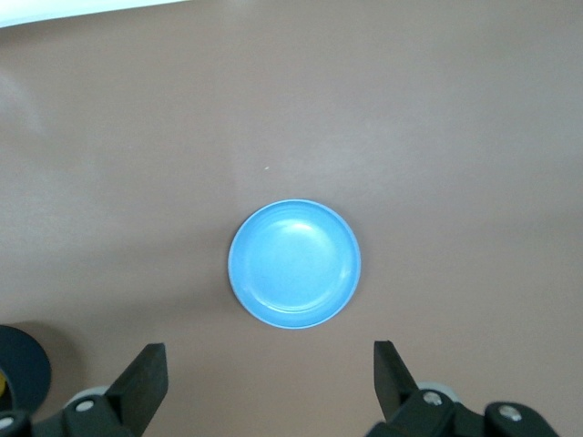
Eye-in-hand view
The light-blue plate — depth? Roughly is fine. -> ~22 inches
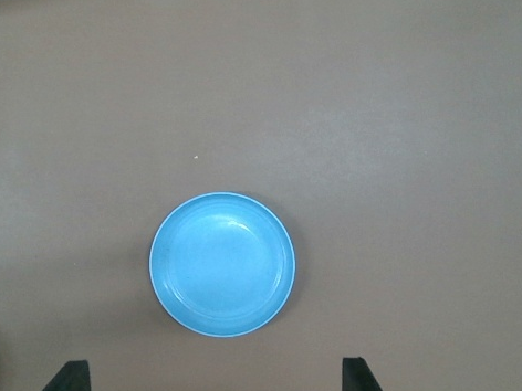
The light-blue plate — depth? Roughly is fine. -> ~23 inches
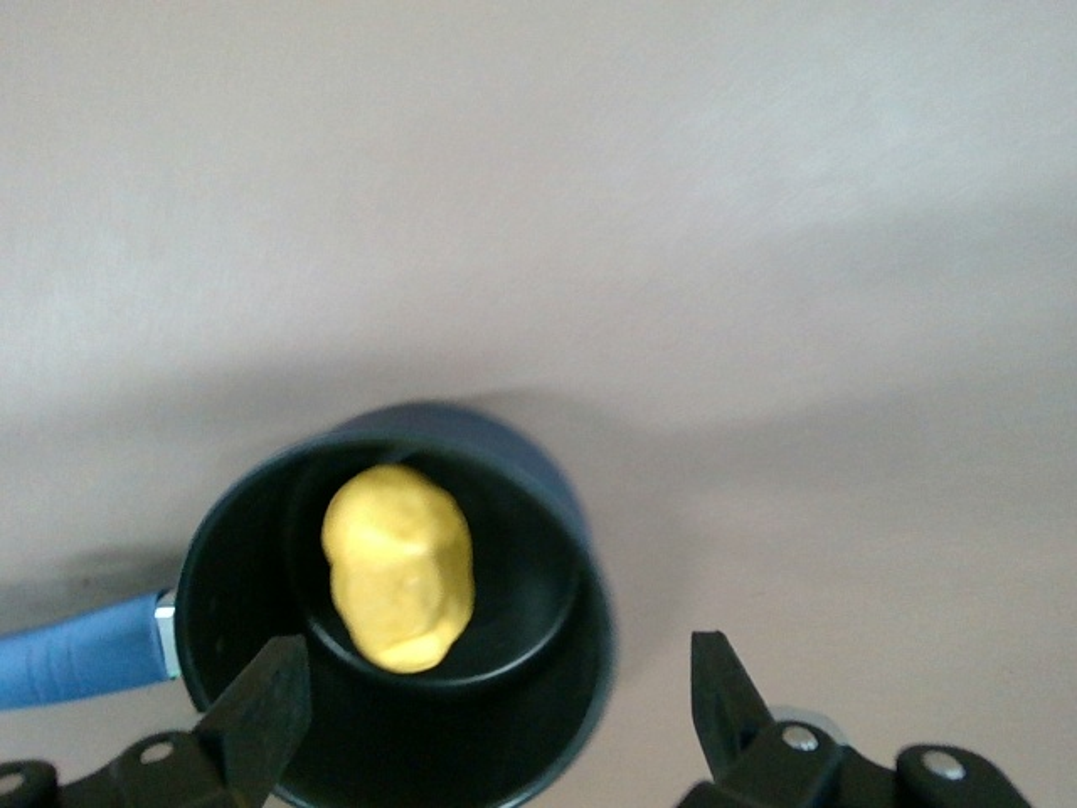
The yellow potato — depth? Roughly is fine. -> ~11 inches
